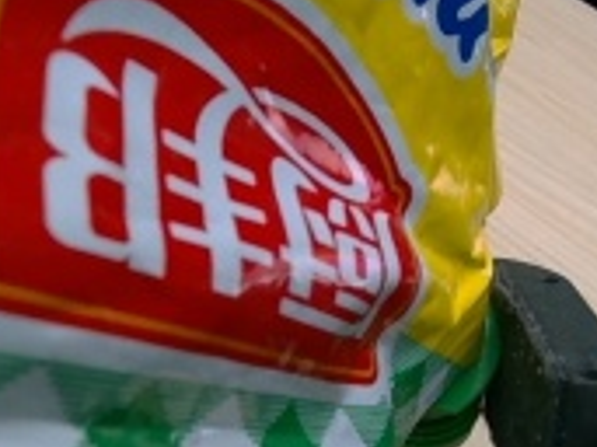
The depth of pixel (270, 235) is 6.1 cm.
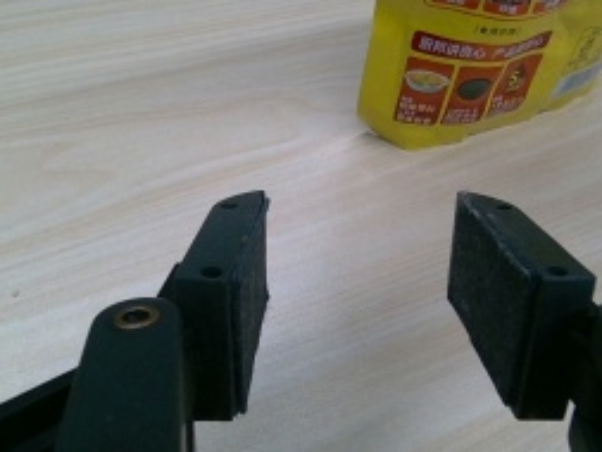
The depth of pixel (567, 93) is 21.4 cm.
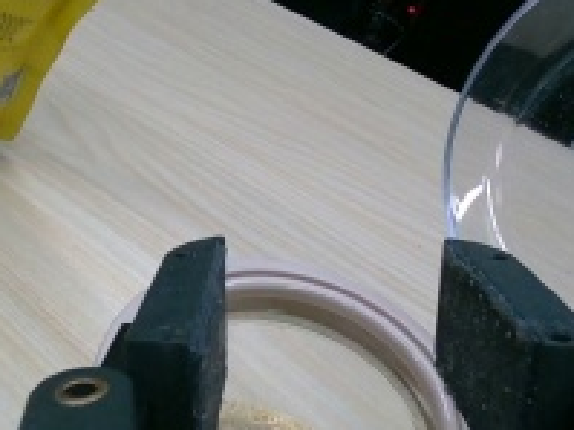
The depth of pixel (21, 249) is 26.9 cm.
